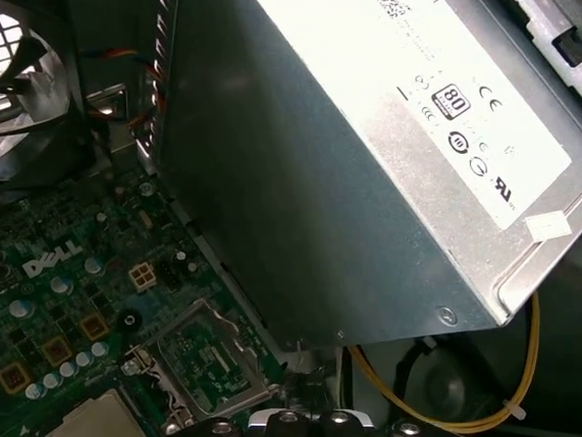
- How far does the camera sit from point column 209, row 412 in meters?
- about 0.192m
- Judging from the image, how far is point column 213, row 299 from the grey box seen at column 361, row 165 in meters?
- about 0.136m
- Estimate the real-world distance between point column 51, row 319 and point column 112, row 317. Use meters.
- about 0.027m
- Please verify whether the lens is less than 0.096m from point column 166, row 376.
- no
